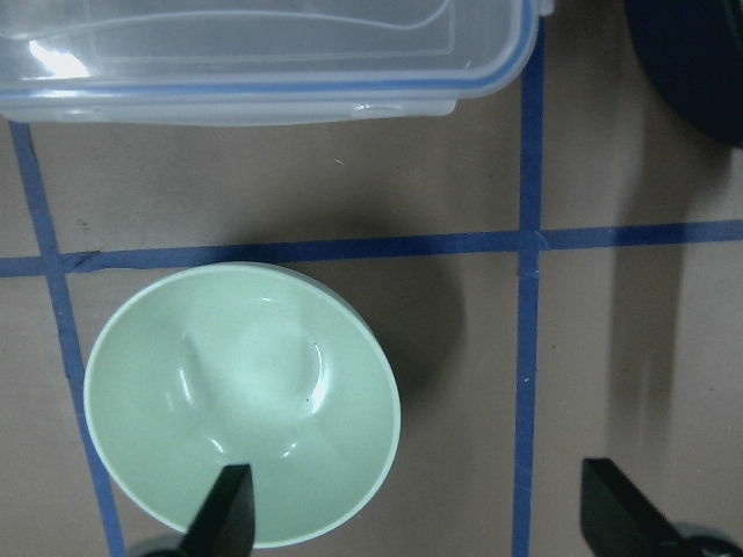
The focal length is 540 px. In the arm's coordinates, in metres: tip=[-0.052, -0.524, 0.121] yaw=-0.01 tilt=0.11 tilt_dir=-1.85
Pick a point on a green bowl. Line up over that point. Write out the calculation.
Green bowl: at (233, 362)
Spot straight below the gripper: (403, 341)
Offset right in the image ≈ -0.089 m
Offset up in the image ≈ -0.010 m
Image right, in the arm's axes = (cos(yaw), sin(yaw)) = (cos(-0.01), sin(-0.01)) = (1.000, -0.010)
Image up, in the arm's axes = (-sin(yaw), cos(yaw)) = (0.010, 1.000)
Move = offset right × image right + offset up × image up = -0.089 × (1.000, -0.010) + (-0.010) × (0.010, 1.000) = (-0.089, -0.009) m
New position = tip + move = (-0.052, -0.524) + (-0.089, -0.009) = (-0.141, -0.533) m
Distance to move = √((-0.089)² + (-0.009)²) = 0.089 m
Already lined up (within 0.02 m)? 0.089 ≥ 0.02, so no
